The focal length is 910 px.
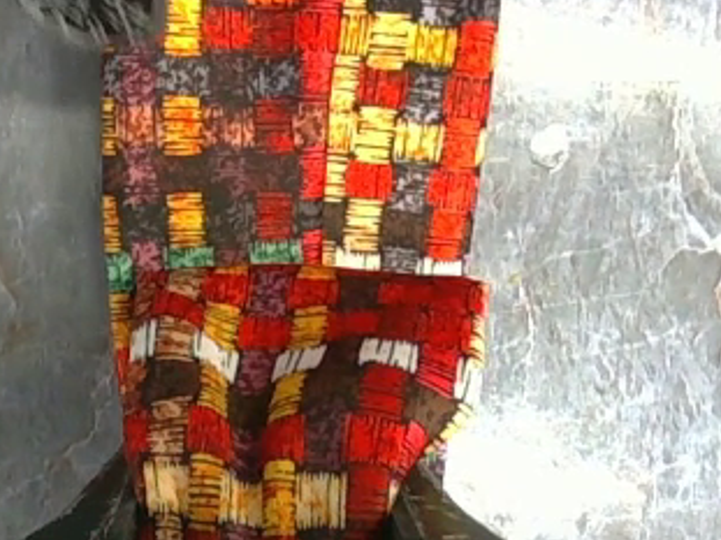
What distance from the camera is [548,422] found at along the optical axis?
0.530 ft

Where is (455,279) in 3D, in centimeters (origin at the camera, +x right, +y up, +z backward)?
(1.3, -0.2, -13.4)

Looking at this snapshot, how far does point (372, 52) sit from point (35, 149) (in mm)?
55

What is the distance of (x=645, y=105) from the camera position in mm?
158

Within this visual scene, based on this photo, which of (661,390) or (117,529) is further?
(661,390)

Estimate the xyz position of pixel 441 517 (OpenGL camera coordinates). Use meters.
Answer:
(0.009, -0.029, -0.105)

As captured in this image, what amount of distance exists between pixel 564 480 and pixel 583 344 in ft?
0.081

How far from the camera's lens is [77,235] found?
146 millimetres

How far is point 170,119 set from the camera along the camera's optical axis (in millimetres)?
137

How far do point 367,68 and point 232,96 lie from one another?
0.069 ft

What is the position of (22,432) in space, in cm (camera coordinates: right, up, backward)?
(-5.7, -2.7, -14.8)

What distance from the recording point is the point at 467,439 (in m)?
0.160

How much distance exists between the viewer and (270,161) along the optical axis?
14.1 centimetres

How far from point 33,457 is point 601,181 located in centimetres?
10.7

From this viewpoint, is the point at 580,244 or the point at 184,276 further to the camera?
the point at 580,244

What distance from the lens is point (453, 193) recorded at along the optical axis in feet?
0.480

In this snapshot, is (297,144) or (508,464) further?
(508,464)

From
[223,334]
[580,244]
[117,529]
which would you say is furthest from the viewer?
[580,244]

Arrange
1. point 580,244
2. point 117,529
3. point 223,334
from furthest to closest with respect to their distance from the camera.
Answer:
1. point 580,244
2. point 223,334
3. point 117,529

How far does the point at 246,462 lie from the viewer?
0.370 feet

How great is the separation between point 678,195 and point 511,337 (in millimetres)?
37

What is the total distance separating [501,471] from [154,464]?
0.072 meters

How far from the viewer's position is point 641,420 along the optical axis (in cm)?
16.4
